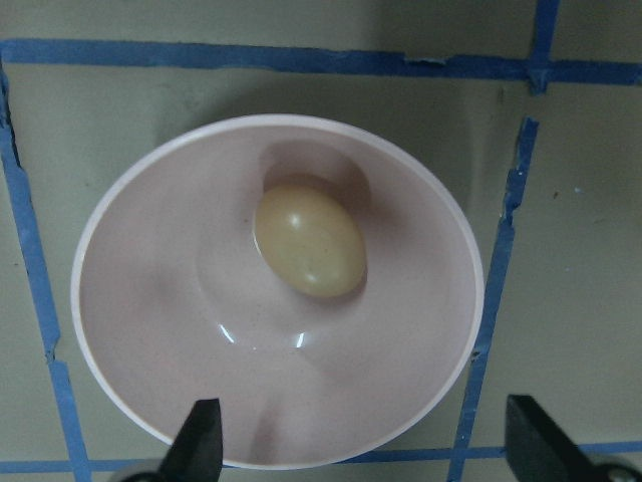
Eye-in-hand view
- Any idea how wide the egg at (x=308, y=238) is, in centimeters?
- Looks like 5.6 centimeters.
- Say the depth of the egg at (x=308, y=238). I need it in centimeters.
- Roughly 19.4 centimeters from the viewpoint.
